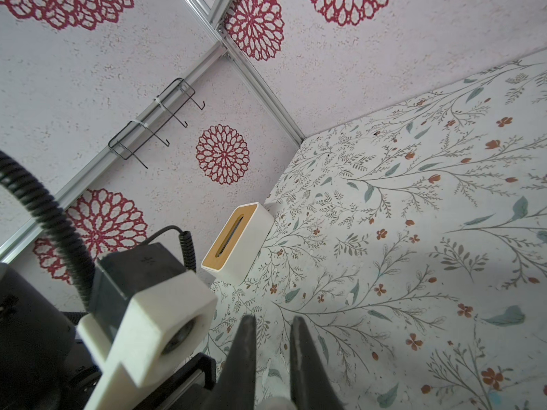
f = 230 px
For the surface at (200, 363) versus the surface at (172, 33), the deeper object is the surface at (172, 33).
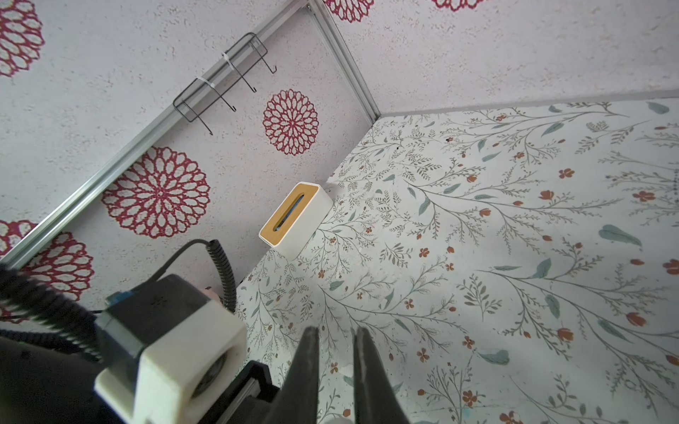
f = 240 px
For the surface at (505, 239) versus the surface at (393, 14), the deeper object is the surface at (393, 14).
